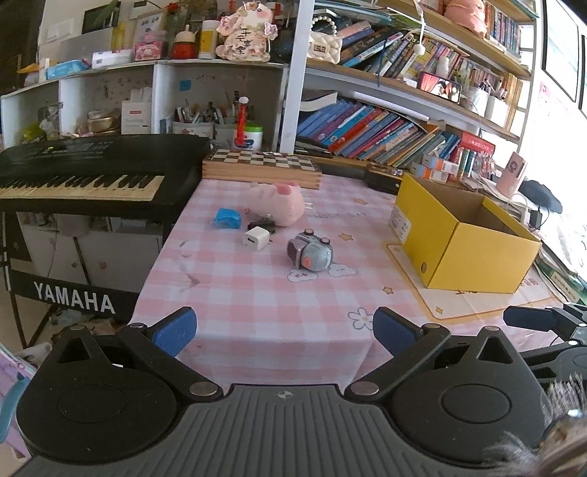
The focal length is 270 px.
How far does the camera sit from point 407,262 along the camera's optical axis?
0.44m

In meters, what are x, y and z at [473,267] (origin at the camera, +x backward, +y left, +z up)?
(-0.355, -0.299, -0.037)

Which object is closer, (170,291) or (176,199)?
(170,291)

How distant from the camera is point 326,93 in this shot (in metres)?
0.74

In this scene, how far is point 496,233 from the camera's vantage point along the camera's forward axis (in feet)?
1.06

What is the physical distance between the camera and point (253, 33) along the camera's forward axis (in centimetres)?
55.6

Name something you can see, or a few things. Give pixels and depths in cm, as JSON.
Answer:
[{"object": "black Yamaha keyboard", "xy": [84, 172], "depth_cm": 54.0}, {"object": "pink checked tablecloth", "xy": [256, 293], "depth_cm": 32.8}, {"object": "pink plush pig", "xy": [281, 201], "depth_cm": 43.0}, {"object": "white charger cube", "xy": [255, 239], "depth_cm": 39.2}, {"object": "open yellow cardboard box", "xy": [466, 238], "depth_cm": 32.8}, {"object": "wooden chessboard box", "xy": [262, 167], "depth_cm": 62.6}]

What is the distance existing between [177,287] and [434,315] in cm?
34.1

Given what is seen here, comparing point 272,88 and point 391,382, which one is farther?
point 272,88

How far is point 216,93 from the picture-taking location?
885 millimetres

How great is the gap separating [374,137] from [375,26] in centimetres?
38.6

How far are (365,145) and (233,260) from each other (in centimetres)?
67.0

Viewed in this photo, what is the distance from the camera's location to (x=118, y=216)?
0.49m

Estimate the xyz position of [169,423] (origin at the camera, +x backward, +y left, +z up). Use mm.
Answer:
(-45, 24, -38)

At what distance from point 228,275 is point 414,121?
2.713 ft

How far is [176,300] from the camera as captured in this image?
0.30 meters

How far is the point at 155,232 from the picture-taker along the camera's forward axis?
3.040ft
